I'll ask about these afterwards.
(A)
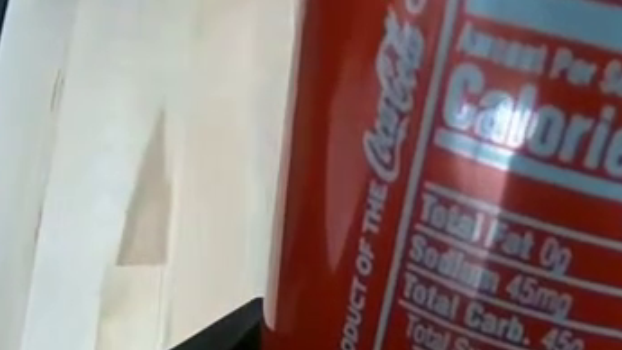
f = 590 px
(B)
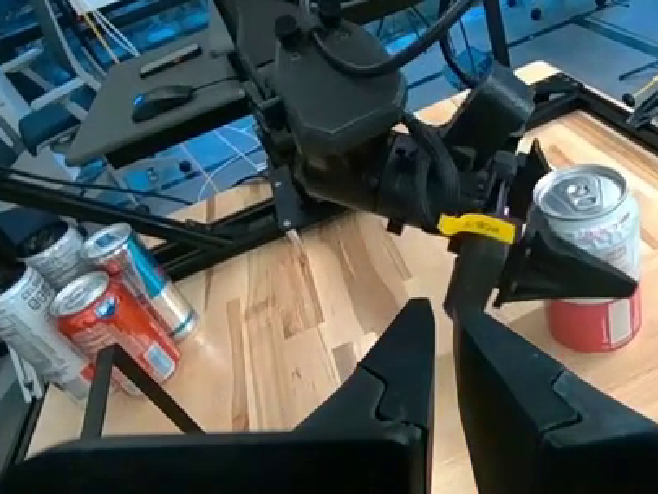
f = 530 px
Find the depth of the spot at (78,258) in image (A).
40.6 centimeters.
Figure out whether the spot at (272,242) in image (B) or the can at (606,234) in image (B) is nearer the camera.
The can at (606,234) in image (B) is the nearer one.
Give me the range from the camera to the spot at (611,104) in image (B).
Estimated at 62.3 centimeters.
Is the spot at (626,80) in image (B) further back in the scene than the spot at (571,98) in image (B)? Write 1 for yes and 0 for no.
1
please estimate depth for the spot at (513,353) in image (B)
The spot at (513,353) in image (B) sits about 7.7 centimeters away.
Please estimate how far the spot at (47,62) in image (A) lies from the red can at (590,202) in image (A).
About 49.1 centimeters apart.
